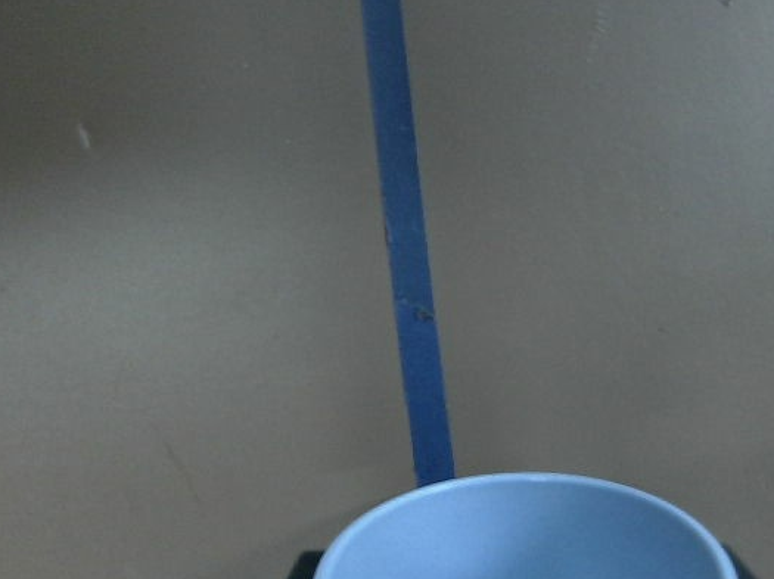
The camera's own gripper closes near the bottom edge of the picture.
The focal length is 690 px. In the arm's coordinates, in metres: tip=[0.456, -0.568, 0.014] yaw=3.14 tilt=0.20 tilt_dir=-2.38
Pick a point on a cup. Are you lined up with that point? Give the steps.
Cup: pixel (494, 575)
Going straight down, the gripper lands at: (510, 572)
Offset right in the picture ≈ -0.005 m
Offset up in the picture ≈ 0.001 m
Picture right, in the arm's axes = (cos(yaw), sin(yaw)) = (cos(3.14), sin(3.14)) = (-1.000, 0.002)
Picture up, in the arm's axes = (-sin(yaw), cos(yaw)) = (-0.002, -1.000)
Move = offset right × picture right + offset up × picture up = -0.005 × (-1.000, 0.002) + 0.001 × (-0.002, -1.000) = (0.005, -0.001) m
New position = tip + move = (0.456, -0.568) + (0.005, -0.001) = (0.461, -0.569) m
Distance to move = √(0.005² + (-0.001)²) = 0.005 m
Lined up (within 0.02 m)? 0.005 < 0.02, so yes
